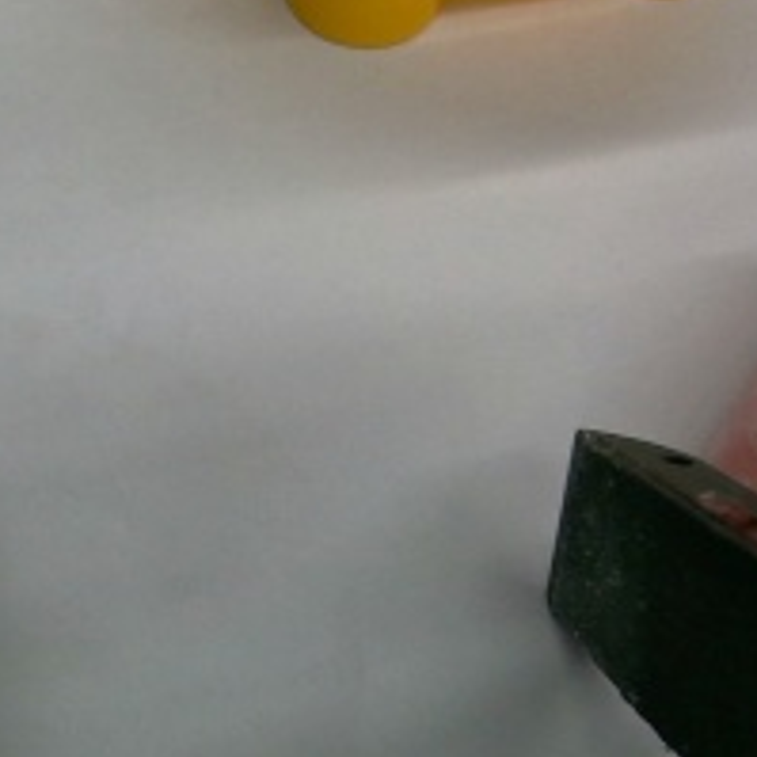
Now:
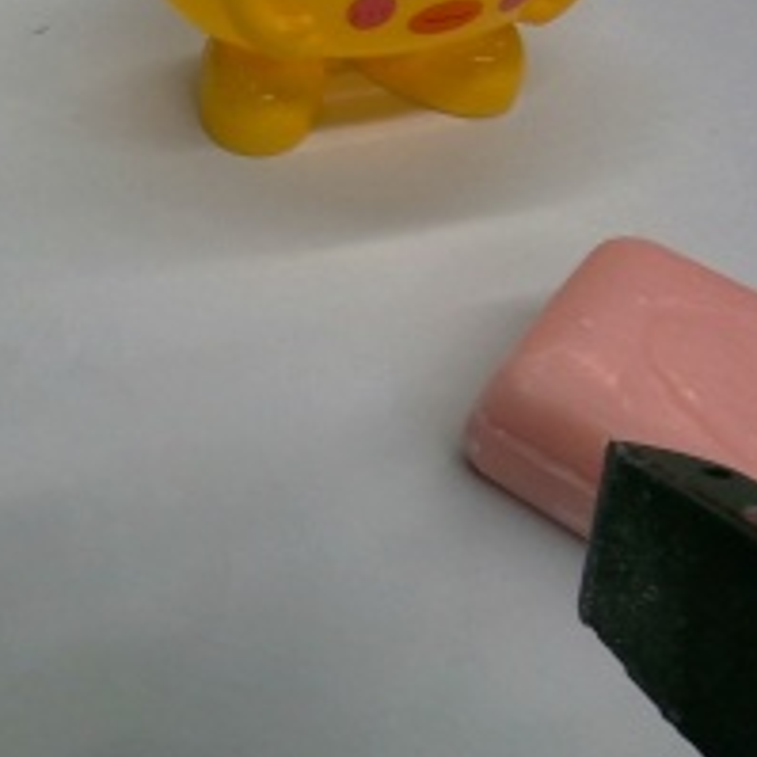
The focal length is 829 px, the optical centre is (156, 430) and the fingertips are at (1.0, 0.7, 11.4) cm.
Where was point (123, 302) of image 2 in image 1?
[190, 254]
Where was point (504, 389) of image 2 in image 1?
out of view
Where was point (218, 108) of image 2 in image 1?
out of view
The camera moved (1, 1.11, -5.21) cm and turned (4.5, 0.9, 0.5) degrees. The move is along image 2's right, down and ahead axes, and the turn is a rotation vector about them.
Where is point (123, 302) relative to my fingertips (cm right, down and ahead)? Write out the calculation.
Match in image 1: (190, 254)
Lens distortion: small
Without the rotation = (190, 254) rotated by (-4.5, -0.9, -0.5) degrees = (175, 321)
Parallax in x = 175 − 123 = 52 px
Pixels from centre = 175 − 156 = 19 px
Depth = (focal length × move right − pixels from centre × move ahead) ÷ parallax = (829 × 1 − 19 × (-5.21)) ÷ 52 = (829 − (-98.99)) ÷ 52 = 927.99 ÷ 52 = 17.8 cm
Right of the camera = (x − centre x) × depth ÷ focal length = (123 − 156) × 17.8 ÷ 829 = -0.7 cm
Down from the camera = (y − centre y) × depth ÷ focal length = (302 − 430) × 17.8 ÷ 829 = -2.7 cm
Offset = (right, down, depth) − fingertips = (-0.7, -2.7, 17.8) − (1.0, 0.7, 11.4) = (-1.7, -3.4, 6.4) cm
Between the fingers? no
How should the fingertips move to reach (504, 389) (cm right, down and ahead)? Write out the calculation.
Match in image 1: out of view, so can't triangulate
Estimated depth ≈ 14.0 cm
Right of the camera = (x − centre x) × depth ÷ focal length = (504 − 156) × 14.0 ÷ 829 = 5.9 cm
Down from the camera = (y − centre y) × depth ÷ focal length = (389 − 430) × 14.0 ÷ 829 = -0.7 cm
Offset = (right, down, depth) − fingertips = (5.9, -0.7, 14.0) − (1.0, 0.7, 11.4) = (4.9, -1.4, 2.6) cm
Between the fingers? no
